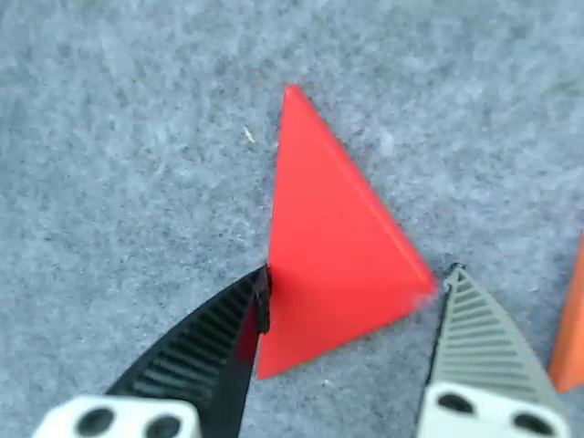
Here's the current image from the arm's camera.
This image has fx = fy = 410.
Question: camera distance: the spot at pixel 110,271 less than the red triangle at 333,265?
A: Yes
B: No
Answer: B

Question: Depth reading at the spot at pixel 403,47?
A: 0.11 metres
B: 0.17 metres
C: 0.07 metres
Answer: A

Question: From the red triangle at 333,265, how far is the spot at pixel 110,271?
A: 0.03 metres
B: 0.05 metres
C: 0.08 metres
D: 0.14 metres
Answer: C

Question: Which is at less depth: the spot at pixel 488,85 or the spot at pixel 224,256?
A: the spot at pixel 488,85
B: the spot at pixel 224,256
Answer: A

Question: What's the straight distance from the spot at pixel 501,263 over to the spot at pixel 488,85?
A: 0.11 metres
B: 0.05 metres
Answer: B

Question: Estimate depth: the spot at pixel 343,337.
A: 0.13 metres
B: 0.19 metres
Answer: A

